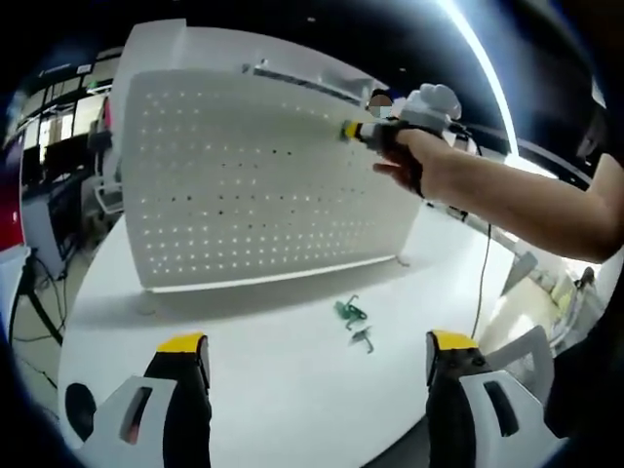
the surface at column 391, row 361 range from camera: 28.9 centimeters.
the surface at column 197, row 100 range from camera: 20.3 centimeters.
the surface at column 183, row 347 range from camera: 7.9 centimeters.
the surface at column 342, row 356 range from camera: 29.0 centimeters.
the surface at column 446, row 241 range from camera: 94.6 centimeters.
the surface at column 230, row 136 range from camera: 25.6 centimeters.
